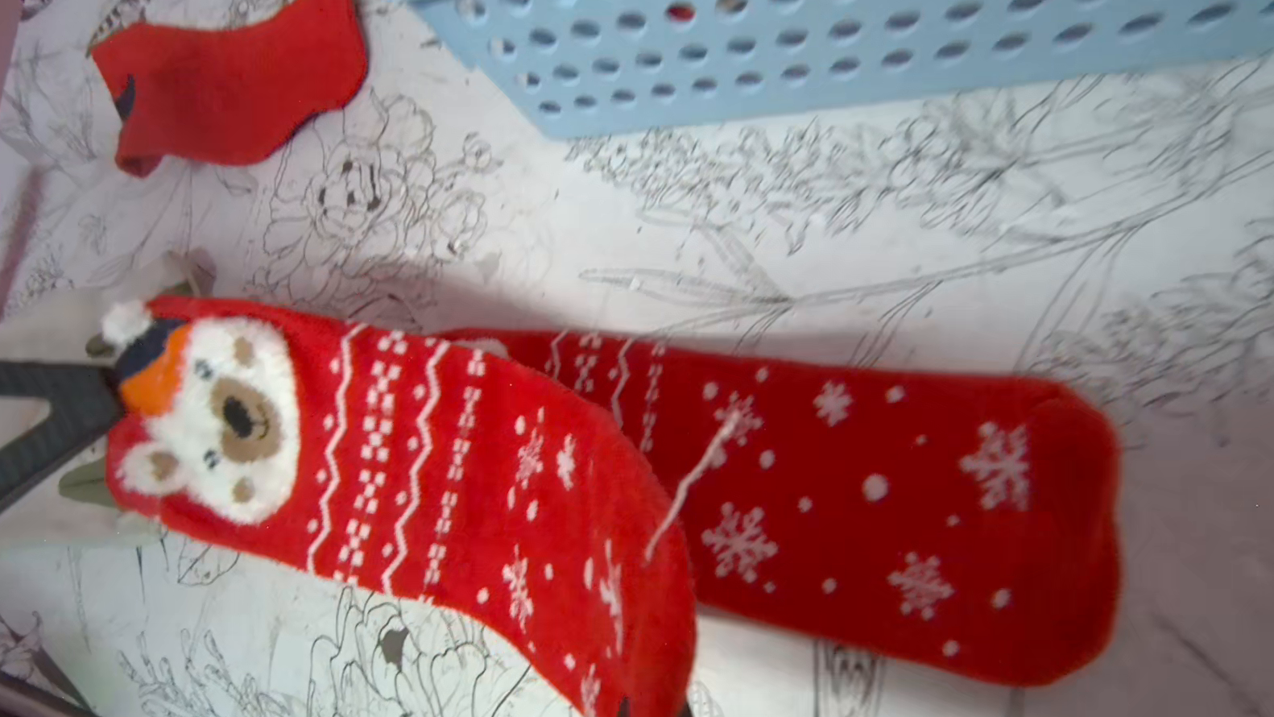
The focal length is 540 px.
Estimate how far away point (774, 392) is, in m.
0.17
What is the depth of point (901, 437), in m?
0.16
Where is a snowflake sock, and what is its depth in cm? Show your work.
Position in the image: (426, 479)
Edges: (367, 590), (496, 356)
Span in pixels = √((496 - 367)² + (590 - 356)²) = 267 px
True span ≈ 8.5 cm
Distance from the camera = focal length × true span / span in pixels = 540 × 8.5 / 267 = 17.2 cm
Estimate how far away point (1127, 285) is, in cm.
15.8
